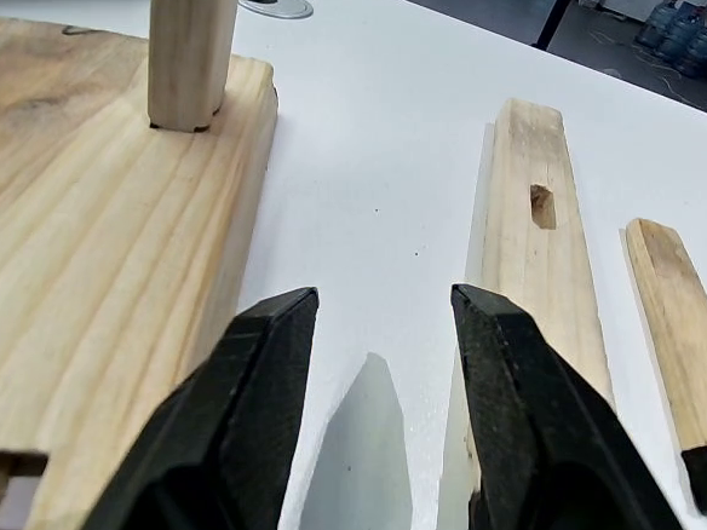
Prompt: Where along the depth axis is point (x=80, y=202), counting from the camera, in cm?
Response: It's about 12 centimeters away.

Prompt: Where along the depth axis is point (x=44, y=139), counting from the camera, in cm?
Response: It's about 14 centimeters away.

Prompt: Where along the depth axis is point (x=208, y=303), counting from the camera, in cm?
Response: It's about 11 centimeters away.

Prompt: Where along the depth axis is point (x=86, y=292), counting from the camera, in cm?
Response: It's about 10 centimeters away.

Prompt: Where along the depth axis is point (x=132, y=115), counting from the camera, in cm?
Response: It's about 16 centimeters away.

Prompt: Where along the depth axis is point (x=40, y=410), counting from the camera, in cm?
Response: It's about 8 centimeters away.

